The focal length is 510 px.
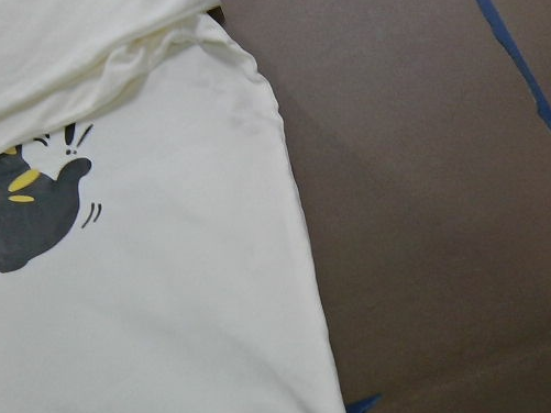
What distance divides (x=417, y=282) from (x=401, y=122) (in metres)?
0.118

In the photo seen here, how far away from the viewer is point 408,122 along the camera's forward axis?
0.369 meters

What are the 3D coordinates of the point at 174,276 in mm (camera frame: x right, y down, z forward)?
(-69, 48, 353)

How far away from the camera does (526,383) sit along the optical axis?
1.005ft

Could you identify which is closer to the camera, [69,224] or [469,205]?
[469,205]

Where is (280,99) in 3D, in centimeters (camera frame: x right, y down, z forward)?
(0.4, -8.3, 39.1)

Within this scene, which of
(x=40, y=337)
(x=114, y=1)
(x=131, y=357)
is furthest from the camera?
(x=114, y=1)

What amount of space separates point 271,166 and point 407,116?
108 millimetres

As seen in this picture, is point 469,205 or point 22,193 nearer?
point 469,205

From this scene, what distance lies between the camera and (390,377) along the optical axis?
32.7 centimetres

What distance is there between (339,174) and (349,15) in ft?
0.433

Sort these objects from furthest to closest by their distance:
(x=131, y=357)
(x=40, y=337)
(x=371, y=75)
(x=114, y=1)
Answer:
(x=114, y=1) > (x=371, y=75) > (x=40, y=337) > (x=131, y=357)

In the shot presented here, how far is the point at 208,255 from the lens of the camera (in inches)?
14.25

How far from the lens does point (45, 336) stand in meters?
0.356

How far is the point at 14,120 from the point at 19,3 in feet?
0.367

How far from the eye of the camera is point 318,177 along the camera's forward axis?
1.216 feet

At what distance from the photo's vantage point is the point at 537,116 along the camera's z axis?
34.8 cm

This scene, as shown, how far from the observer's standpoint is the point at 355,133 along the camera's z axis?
14.77 inches

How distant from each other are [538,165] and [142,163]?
0.286m

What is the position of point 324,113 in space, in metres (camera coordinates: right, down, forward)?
(0.038, -0.070, 0.383)

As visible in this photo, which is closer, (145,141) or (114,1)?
(145,141)

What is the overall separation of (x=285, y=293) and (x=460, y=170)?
0.493 ft

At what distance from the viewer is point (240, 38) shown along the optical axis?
41.1 cm
